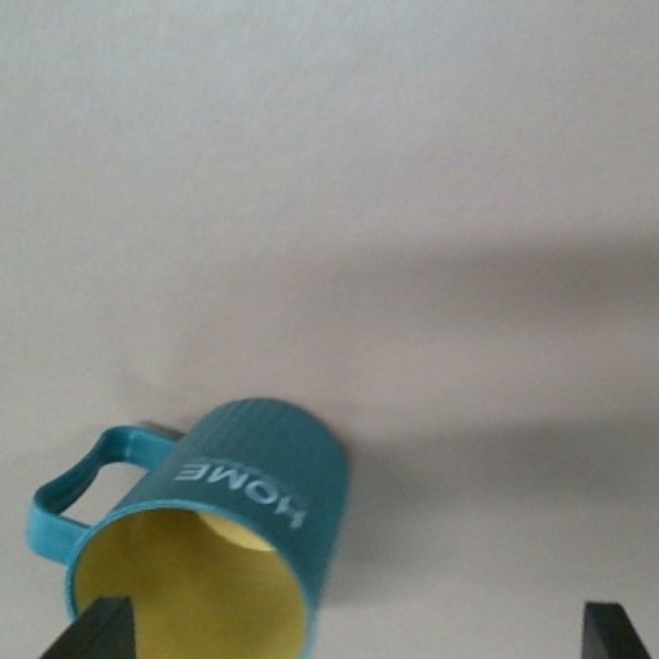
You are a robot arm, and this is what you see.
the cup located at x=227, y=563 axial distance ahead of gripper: 15 cm.
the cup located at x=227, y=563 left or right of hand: Left.
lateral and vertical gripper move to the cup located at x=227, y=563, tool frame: Left by 7 cm; down by 5 cm.
